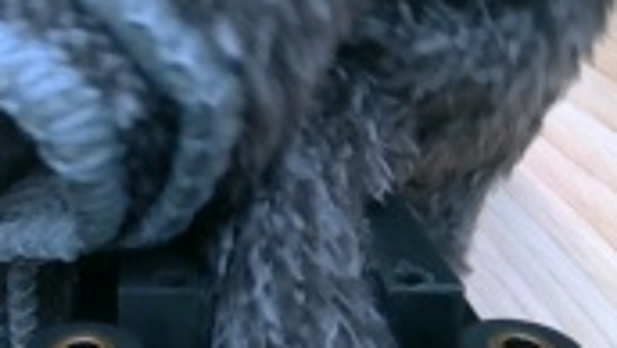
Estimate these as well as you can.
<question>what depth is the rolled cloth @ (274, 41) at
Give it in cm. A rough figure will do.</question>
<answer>8 centimetres</answer>
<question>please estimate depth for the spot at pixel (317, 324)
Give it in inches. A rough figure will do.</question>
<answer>3 inches</answer>
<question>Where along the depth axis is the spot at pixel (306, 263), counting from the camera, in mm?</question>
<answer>75 millimetres</answer>
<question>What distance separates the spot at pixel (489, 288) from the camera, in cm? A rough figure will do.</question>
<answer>18 centimetres</answer>
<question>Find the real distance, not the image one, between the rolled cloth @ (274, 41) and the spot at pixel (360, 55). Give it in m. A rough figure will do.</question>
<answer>0.02 metres</answer>
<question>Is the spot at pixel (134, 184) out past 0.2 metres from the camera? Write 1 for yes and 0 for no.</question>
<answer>0</answer>
